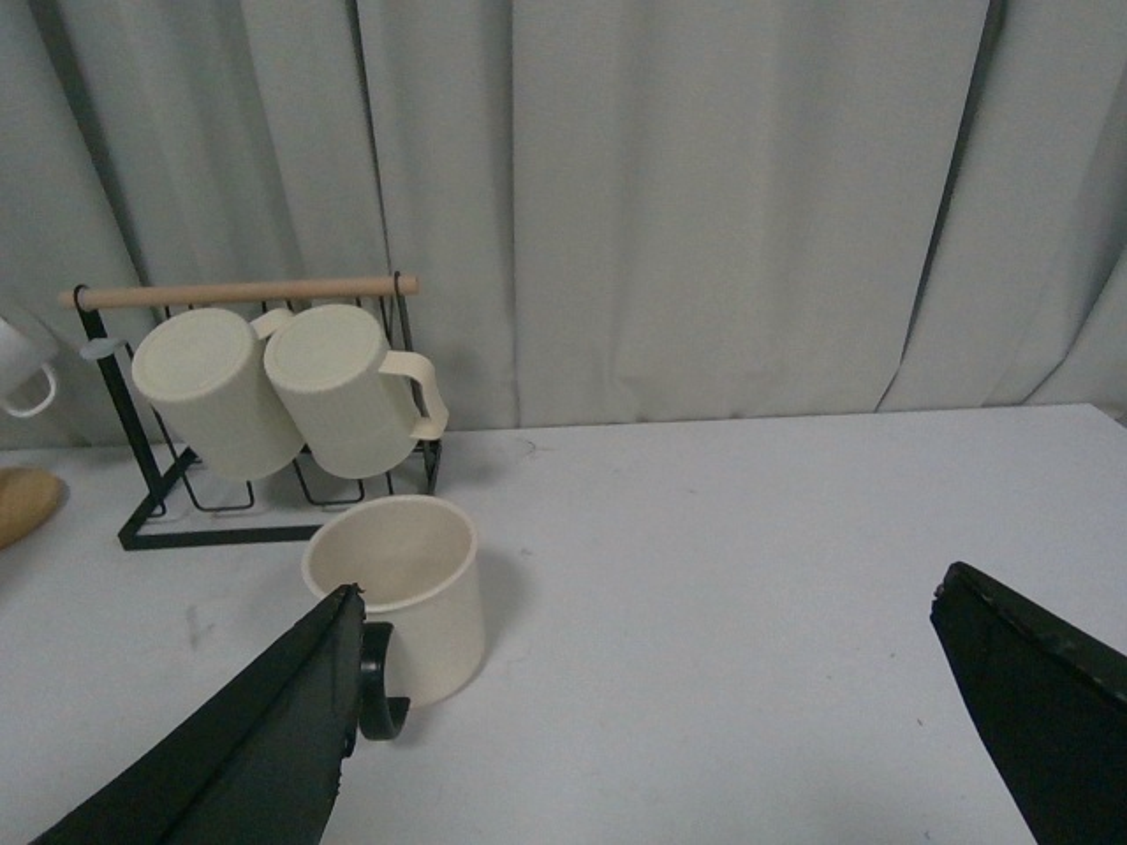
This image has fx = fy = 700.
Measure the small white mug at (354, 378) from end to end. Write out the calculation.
True size ≈ 11.5 cm
Edges: (315, 309), (401, 461)
Size in the image = √((401 − 315)² + (461 − 309)²) = 175 px
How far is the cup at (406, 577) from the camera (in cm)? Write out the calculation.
True size ≈ 11.5 cm
Edges: (354, 507), (474, 668)
Size in the image = √((474 − 354)² + (668 − 507)²) = 201 px
Depth = focal length × true size ÷ size in the image = 700 × 11.5 ÷ 201 = 40.0 cm
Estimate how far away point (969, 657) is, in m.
0.093
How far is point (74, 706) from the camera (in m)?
0.395
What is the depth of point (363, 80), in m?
0.456
